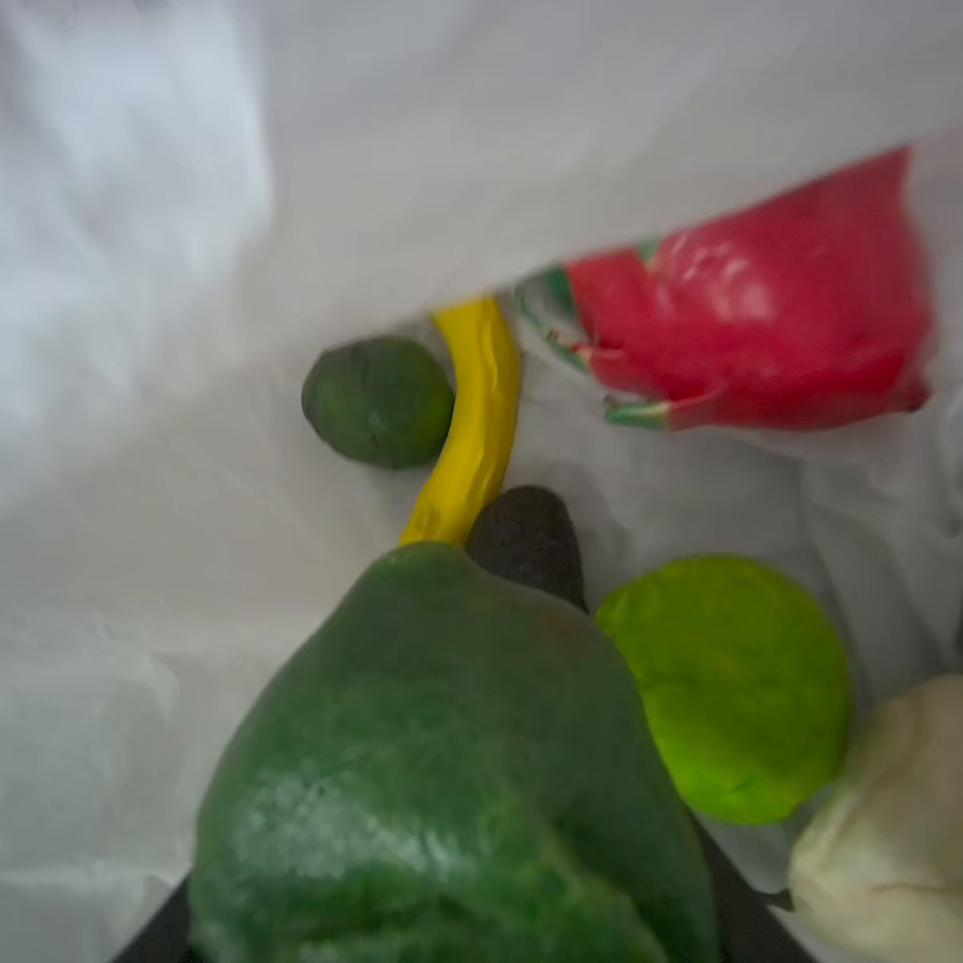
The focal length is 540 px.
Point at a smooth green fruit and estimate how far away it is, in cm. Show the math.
Position in the image: (375, 389)
Opposite edges: (302, 402), (453, 402)
Apparent size = 453 - 302 = 151 px
Physical size ≈ 6.7 cm
Depth = focal length · physical size / apparent size = 540 · 6.7 / 151 = 24.0 cm
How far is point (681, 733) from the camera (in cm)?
14.5
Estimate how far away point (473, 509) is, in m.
0.22
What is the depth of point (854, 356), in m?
0.15
